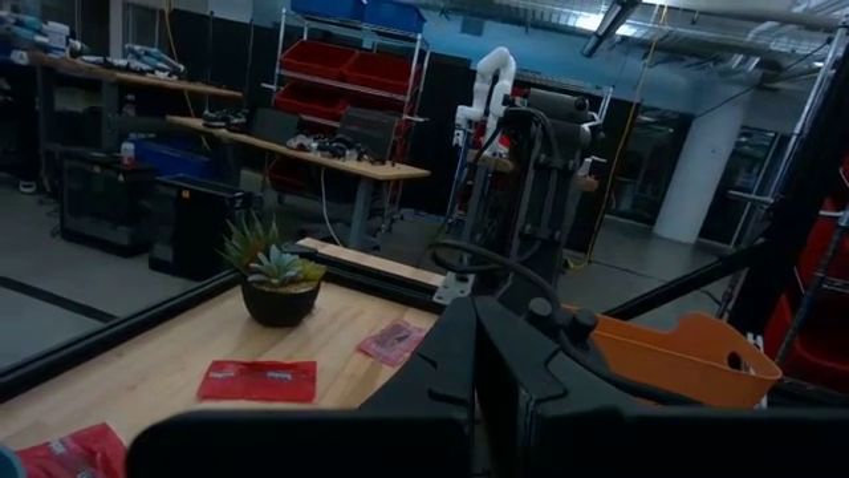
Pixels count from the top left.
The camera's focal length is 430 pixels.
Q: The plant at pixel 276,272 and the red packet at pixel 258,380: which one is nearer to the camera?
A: the red packet
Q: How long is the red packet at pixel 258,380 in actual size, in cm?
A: Somewhere around 11.3 cm.
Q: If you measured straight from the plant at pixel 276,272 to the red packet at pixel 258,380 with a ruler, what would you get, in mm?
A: ~129 mm
